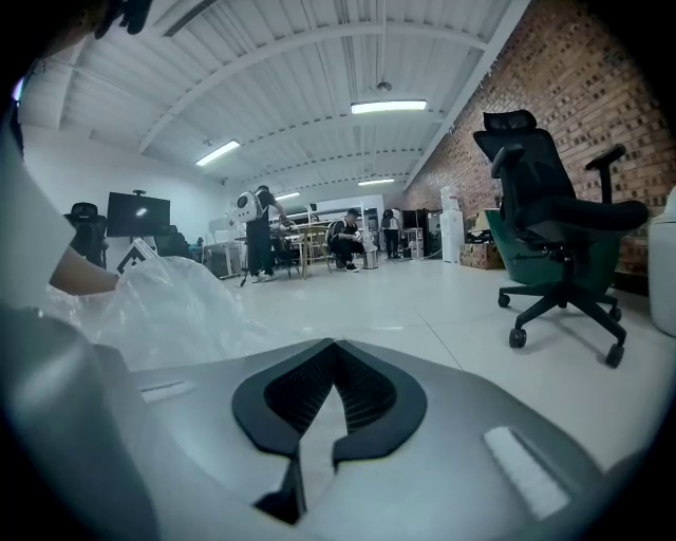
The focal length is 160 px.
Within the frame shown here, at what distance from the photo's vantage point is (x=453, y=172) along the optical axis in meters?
2.286

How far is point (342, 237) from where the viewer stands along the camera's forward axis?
2587mm

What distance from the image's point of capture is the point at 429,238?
3.074m

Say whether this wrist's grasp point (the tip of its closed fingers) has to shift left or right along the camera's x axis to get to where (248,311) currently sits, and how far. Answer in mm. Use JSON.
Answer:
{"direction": "left", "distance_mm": 607}

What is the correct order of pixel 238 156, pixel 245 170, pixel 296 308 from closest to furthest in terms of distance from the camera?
1. pixel 296 308
2. pixel 238 156
3. pixel 245 170

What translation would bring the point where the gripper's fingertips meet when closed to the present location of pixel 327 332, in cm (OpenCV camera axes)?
(-3.2, 24.1, 56.3)

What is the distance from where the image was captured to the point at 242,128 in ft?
7.270

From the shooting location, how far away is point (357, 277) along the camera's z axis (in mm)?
1970

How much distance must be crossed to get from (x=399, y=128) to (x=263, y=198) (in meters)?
3.134

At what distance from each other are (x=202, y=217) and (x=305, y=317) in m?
4.337

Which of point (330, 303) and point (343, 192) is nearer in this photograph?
point (330, 303)

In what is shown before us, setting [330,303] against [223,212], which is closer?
[330,303]

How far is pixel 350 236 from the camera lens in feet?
8.376

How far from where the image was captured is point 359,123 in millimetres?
2496

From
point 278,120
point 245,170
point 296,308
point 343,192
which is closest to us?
point 296,308

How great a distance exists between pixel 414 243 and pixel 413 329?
376.9 cm

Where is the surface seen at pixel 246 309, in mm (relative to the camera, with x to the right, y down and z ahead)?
(-657, 319, 1053)

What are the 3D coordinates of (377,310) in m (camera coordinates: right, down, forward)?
(0.228, 0.251, 0.864)

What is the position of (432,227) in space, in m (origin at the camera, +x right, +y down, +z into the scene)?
(1.983, -0.782, 2.984)

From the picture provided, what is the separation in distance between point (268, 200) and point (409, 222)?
3.245 meters

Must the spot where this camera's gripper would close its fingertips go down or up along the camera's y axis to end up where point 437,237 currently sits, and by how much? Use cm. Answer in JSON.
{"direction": "up", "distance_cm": 63.1}

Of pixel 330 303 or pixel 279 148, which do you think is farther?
pixel 279 148

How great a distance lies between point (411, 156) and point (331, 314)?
4648mm

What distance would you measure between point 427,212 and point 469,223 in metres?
1.389

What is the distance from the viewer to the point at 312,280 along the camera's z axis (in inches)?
80.42

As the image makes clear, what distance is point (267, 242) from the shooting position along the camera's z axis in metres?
2.280

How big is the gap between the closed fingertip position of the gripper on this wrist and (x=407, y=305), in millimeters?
886
